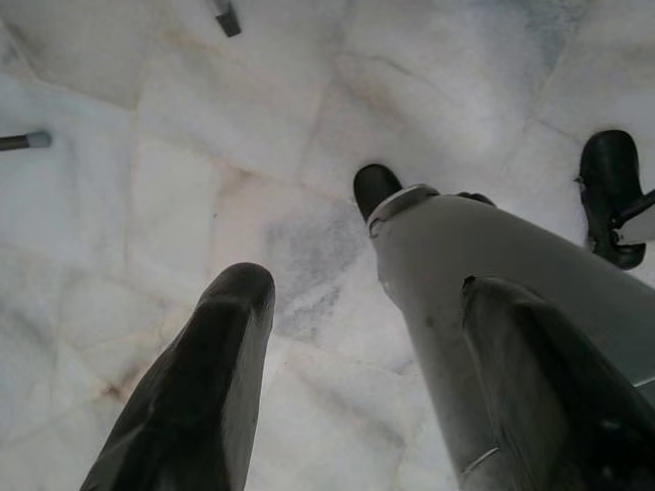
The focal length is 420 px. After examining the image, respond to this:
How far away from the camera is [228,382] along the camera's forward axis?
61 mm

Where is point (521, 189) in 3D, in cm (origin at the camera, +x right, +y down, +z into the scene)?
(27.3, -8.5, 59.6)

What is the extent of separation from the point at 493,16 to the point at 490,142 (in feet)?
0.538

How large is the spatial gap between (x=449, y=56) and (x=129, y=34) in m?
0.461

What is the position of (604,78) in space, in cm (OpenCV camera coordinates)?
(36.4, -22.9, 54.9)

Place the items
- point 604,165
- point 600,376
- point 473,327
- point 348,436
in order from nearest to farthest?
point 600,376
point 473,327
point 604,165
point 348,436

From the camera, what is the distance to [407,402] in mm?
703

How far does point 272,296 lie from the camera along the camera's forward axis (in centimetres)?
10.2

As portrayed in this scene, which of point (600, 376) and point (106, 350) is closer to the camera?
point (600, 376)

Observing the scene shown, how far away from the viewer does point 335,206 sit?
629mm

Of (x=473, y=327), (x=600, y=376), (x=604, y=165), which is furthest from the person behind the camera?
(x=604, y=165)

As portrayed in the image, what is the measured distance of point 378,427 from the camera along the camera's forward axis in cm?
72.3

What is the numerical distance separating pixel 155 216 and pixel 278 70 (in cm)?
30.3

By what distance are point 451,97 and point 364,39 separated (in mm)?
145

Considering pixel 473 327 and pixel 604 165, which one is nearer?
pixel 473 327

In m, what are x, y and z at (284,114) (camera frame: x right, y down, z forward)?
(-0.071, -0.196, 0.601)

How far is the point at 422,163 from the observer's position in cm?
60.0

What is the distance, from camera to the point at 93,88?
621mm

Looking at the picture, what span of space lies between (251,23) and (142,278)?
0.441 metres

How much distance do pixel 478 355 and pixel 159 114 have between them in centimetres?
64.4

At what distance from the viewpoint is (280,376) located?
71.9 centimetres

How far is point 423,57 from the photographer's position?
564mm

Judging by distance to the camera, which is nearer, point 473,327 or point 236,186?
point 473,327
